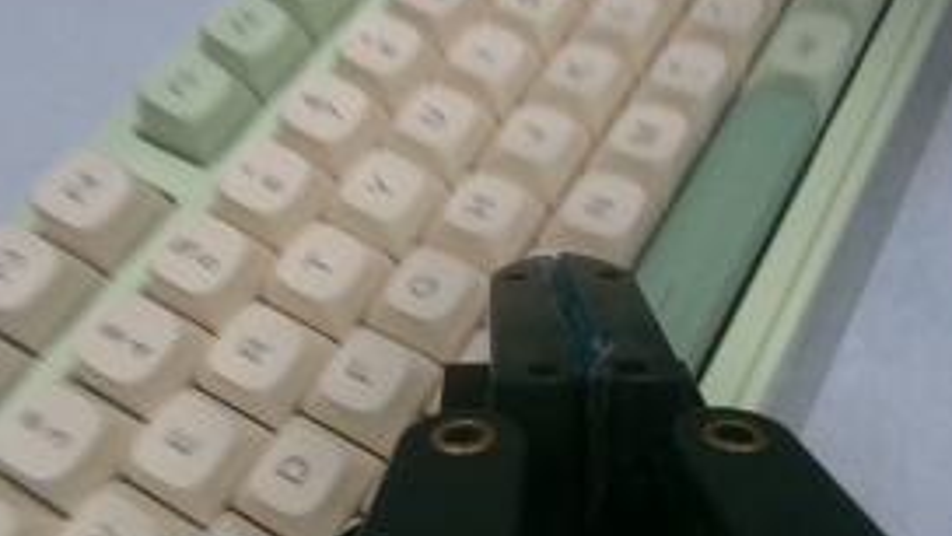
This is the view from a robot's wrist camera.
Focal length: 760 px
How much jaw opening does the pale green key at (253, 43) require (cm)?
1.9
How far back from the lens is the keyboard (cm)?
14.7
For this image, determine the depth of the pale green key at (253, 43). Report lengths in cm.
15.2
